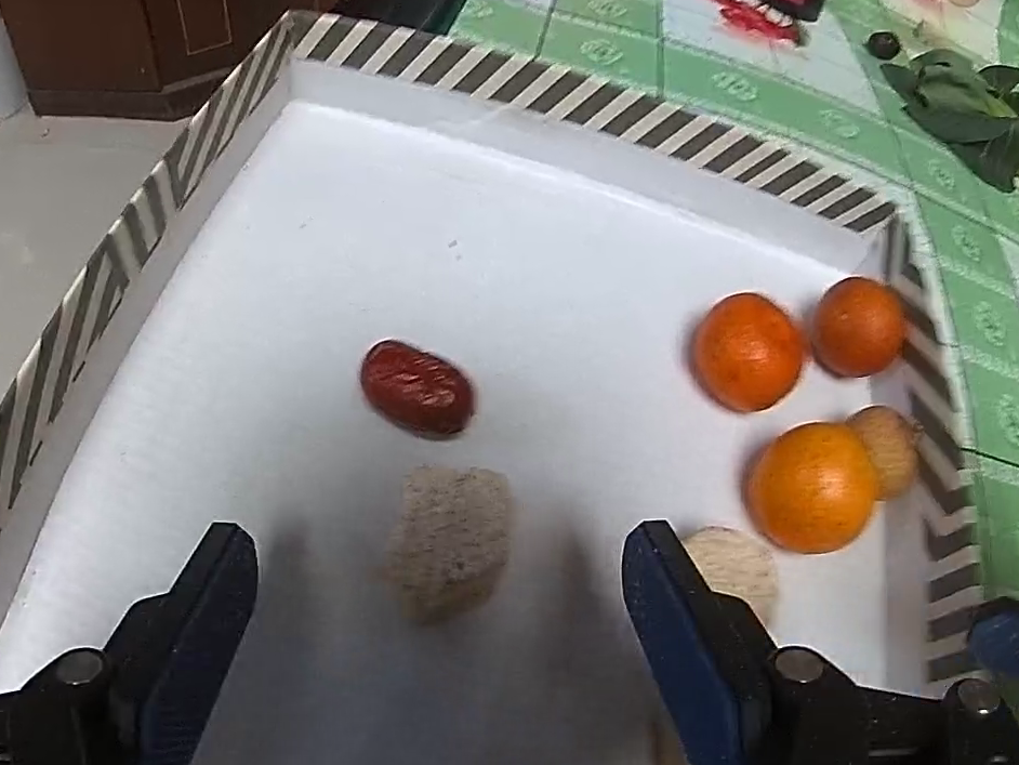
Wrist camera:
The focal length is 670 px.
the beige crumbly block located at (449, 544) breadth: 0.024m.
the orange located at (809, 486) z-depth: 0.139m.
